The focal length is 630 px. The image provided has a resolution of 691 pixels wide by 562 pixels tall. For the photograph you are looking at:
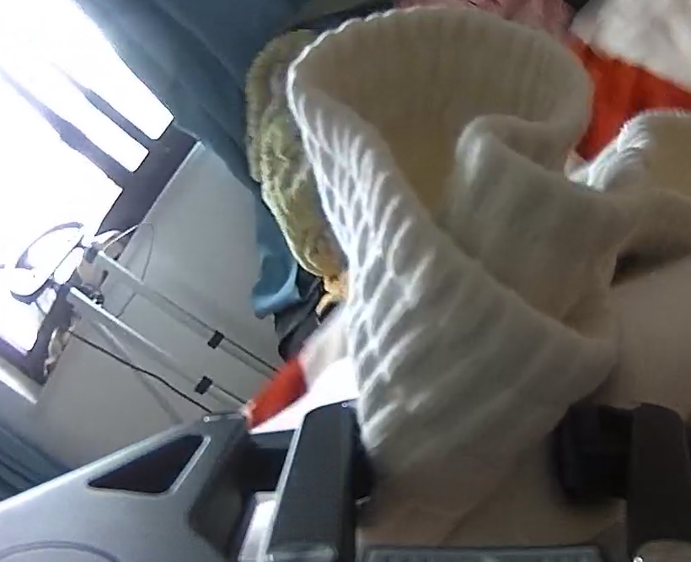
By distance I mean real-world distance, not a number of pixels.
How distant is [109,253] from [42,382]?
59.9 centimetres

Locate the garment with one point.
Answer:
[458, 245]

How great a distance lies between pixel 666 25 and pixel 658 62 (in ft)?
0.138

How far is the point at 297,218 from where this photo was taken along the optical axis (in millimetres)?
1303

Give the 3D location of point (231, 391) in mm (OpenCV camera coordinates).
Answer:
(-326, 308, 1720)

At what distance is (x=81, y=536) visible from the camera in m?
0.064

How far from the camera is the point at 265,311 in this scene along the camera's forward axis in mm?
1557

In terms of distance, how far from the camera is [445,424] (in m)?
0.092

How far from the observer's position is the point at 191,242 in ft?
5.773

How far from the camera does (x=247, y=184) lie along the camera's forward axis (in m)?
1.595

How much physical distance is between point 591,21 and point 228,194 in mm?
1335

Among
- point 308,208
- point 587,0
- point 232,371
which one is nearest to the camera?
point 587,0

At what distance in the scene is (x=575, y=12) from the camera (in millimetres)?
918

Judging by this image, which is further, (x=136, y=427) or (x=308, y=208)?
(x=136, y=427)

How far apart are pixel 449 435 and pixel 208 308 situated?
176.1 centimetres

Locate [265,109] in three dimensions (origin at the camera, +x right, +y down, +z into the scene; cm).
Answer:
(-19.5, -39.3, 142.4)

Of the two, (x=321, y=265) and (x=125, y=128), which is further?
(x=125, y=128)

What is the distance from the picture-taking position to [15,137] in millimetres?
1775
